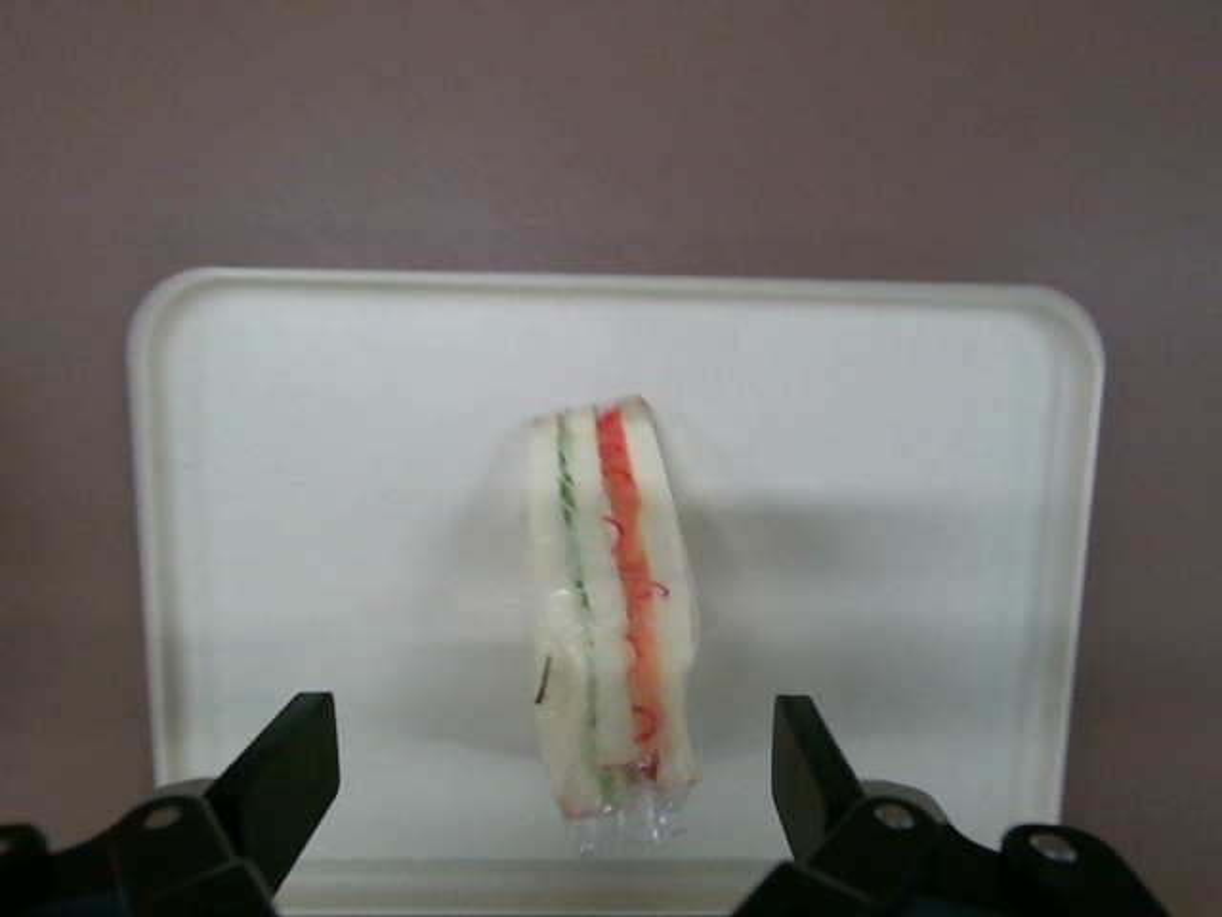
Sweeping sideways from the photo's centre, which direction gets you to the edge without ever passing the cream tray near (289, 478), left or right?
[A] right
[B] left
A
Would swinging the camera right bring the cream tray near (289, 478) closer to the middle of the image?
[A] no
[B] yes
A
